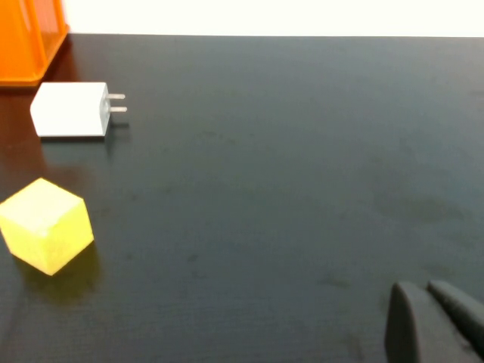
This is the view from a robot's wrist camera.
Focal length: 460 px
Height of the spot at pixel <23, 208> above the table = 3.6 cm.
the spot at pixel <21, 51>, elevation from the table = 3.6 cm.
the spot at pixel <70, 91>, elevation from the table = 3.0 cm.
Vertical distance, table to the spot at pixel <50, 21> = 3.7 cm.
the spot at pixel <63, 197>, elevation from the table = 3.6 cm.
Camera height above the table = 21.8 cm.
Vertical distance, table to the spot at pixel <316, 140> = 0.0 cm.
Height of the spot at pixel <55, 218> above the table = 3.5 cm.
